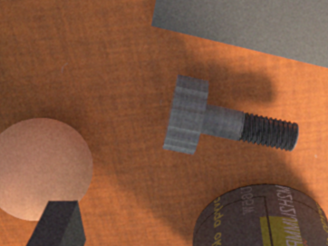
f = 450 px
- gripper has to go right for the ball? Yes or no?
- no
- What is the fingertip distance to the bolt in millimetres? Roughly is fine. Reply in plain English.
- The separation between the fingertips and the bolt measures 55 millimeters.
- Range to the ball in millimetres? Roughly is fine. Reply in plain English.
- The estimated depth of the ball from the camera is 158 millimeters.
